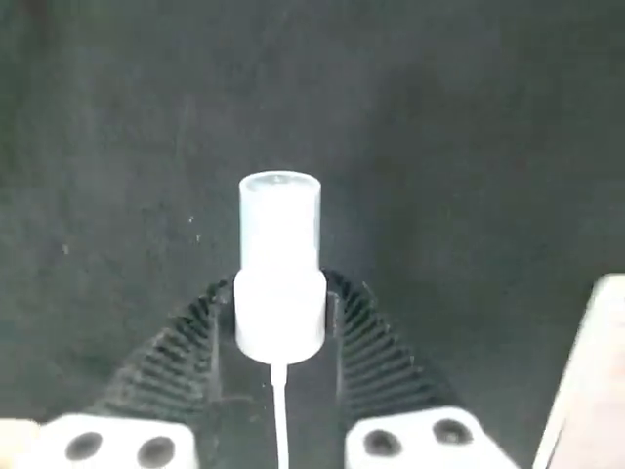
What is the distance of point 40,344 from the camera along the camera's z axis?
174 mm

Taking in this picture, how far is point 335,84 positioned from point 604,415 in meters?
0.195

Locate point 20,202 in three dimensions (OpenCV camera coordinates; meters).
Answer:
(-0.099, -0.009, 0.155)

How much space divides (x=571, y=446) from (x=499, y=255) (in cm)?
11.2

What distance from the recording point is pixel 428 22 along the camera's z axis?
0.143 m

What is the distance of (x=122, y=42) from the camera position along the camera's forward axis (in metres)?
0.139

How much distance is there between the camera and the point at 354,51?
144mm

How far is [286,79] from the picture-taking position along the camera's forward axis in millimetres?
146

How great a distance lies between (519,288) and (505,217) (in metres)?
0.032

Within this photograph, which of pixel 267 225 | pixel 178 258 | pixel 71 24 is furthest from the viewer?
pixel 178 258

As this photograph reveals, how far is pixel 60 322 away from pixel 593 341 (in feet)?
0.720

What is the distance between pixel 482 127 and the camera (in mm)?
156

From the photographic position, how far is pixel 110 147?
150 millimetres

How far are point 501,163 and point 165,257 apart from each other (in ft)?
0.419

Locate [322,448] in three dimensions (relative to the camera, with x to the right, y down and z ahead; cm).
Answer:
(0.7, 9.9, 20.0)

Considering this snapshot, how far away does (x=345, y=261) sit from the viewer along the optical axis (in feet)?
0.558

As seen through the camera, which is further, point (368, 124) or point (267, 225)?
point (368, 124)

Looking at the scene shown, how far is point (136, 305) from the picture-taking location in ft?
0.562

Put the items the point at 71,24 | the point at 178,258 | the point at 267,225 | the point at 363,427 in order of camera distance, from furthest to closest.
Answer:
the point at 178,258, the point at 71,24, the point at 267,225, the point at 363,427

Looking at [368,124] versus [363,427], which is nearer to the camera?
[363,427]

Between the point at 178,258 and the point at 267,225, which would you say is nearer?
the point at 267,225

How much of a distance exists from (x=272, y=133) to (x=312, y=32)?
34 millimetres

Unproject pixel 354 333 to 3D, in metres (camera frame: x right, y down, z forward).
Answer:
(0.011, 0.025, 0.104)
